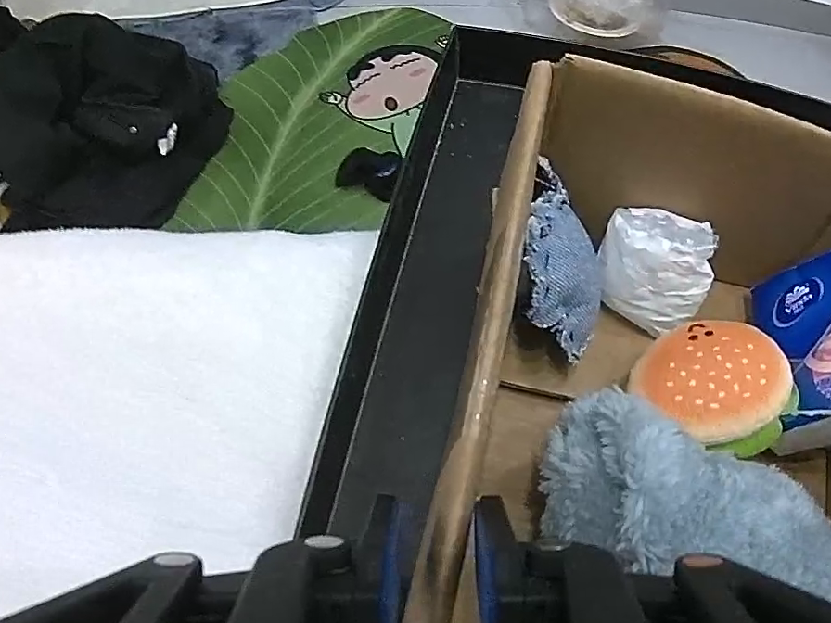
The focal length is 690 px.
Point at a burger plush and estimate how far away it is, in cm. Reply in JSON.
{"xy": [713, 378], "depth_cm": 21.7}
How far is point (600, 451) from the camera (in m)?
0.185
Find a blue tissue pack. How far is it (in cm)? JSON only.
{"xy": [829, 341], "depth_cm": 22.0}
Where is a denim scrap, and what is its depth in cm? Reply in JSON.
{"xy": [565, 276], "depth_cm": 21.9}
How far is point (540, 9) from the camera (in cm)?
103.7
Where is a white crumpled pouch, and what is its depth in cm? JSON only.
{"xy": [658, 267], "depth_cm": 24.1}
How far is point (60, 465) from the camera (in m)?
0.244
